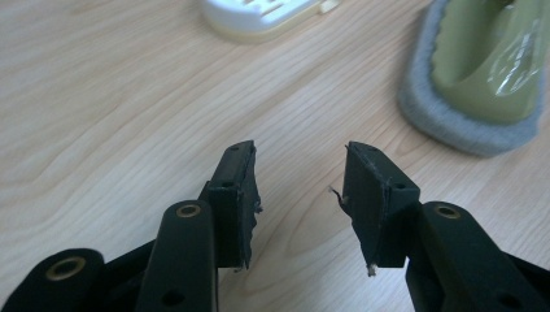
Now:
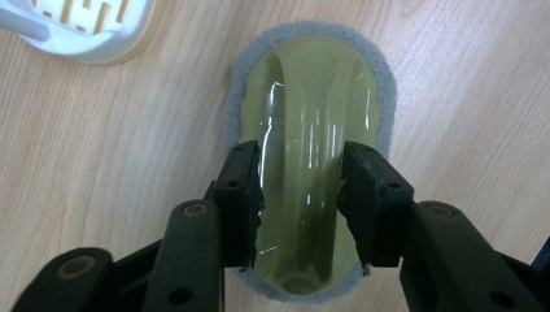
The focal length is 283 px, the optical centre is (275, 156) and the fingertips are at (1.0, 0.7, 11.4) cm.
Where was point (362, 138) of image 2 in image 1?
[418, 121]
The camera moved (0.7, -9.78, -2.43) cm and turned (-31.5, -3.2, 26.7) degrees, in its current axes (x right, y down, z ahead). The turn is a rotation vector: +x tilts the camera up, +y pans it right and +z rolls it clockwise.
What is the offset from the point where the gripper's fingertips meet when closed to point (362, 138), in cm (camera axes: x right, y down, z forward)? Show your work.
Same point in image 1: (418, 121)
Lens distortion: small
With the camera's turn undone = (418, 121) rotated by (31.5, 3.2, -26.7) degrees = (406, -172)
Shift in y = -172 − 138 = -310 px
Pixels from centre = -172 − 156 = -328 px
Depth = (focal length × move down − pixels from centre × move ahead) / shift = (283 × (-9.78) − (-328) × (-2.43)) / (-310) = (-2767.74 − 797.04) / (-310) = -3564.78 / (-310) = 11.5 cm
Right of the camera = (x − centre x) × depth / focal length = (362 − 275) × 11.5 / 283 = 3.5 cm
Down from the camera = (y − centre y) × depth / focal length = (138 − 156) × 11.5 / 283 = -0.7 cm
Offset = (right, down, depth) − fingertips = (3.5, -0.7, 11.5) − (1.0, 0.7, 11.4) = (2.5, -1.4, 0.1) cm
Between the fingers? maybe
